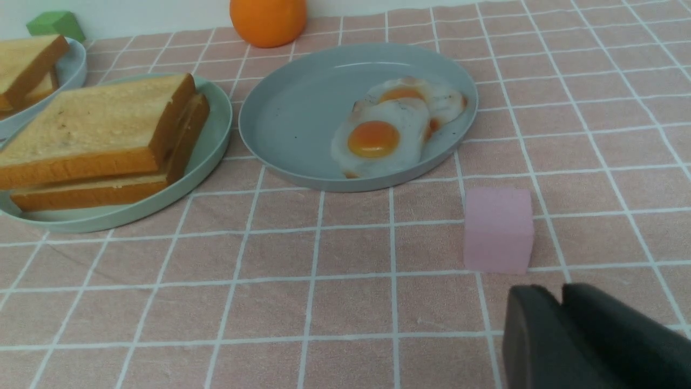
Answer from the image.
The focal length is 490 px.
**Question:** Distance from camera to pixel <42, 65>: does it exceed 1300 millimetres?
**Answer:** Nope.

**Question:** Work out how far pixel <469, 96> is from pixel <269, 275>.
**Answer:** 25.0 centimetres or so.

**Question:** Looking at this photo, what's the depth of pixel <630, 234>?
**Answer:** I'd say 34.0 centimetres.

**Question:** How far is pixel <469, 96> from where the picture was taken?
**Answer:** About 45.1 centimetres from the camera.

